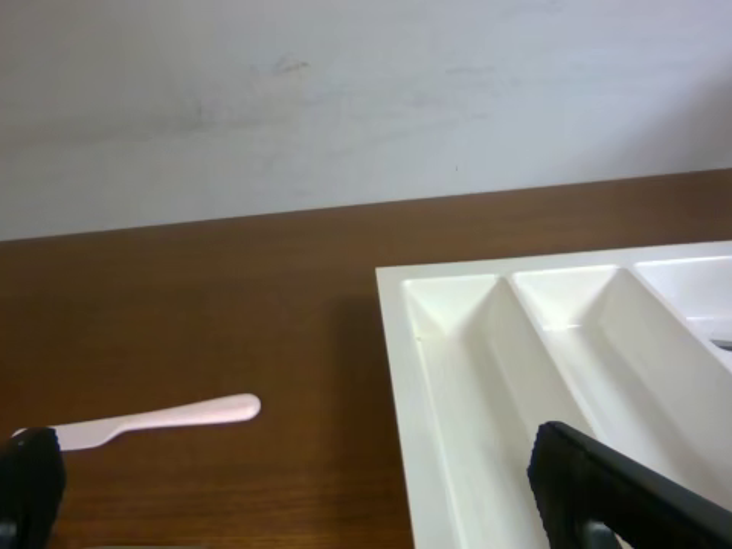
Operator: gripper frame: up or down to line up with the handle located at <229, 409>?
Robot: down
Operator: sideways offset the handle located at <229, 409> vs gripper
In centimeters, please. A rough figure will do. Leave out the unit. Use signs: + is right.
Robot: -5
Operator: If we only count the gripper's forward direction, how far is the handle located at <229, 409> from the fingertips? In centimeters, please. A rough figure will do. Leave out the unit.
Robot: 19
